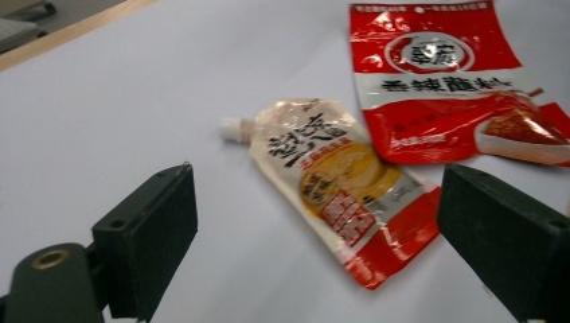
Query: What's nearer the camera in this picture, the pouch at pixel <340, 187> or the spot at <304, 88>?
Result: pouch at pixel <340, 187>
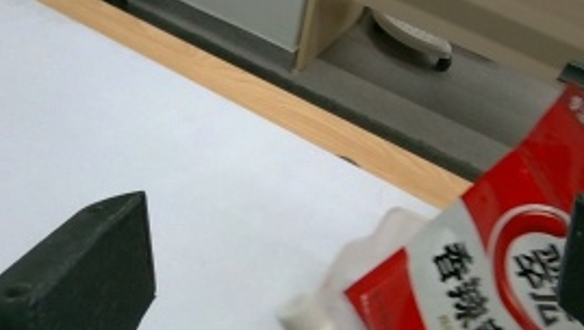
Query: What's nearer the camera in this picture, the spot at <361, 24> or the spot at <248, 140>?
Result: spot at <248, 140>
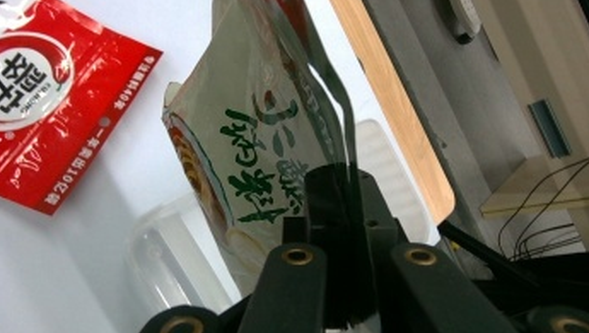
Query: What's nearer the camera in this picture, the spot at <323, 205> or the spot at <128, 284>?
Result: spot at <323, 205>
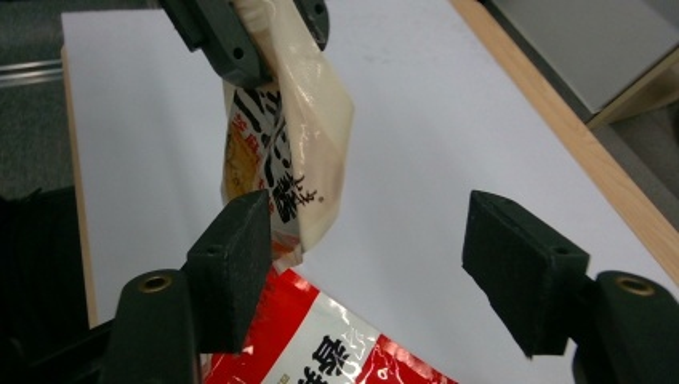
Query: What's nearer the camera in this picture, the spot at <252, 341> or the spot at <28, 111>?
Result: spot at <252, 341>
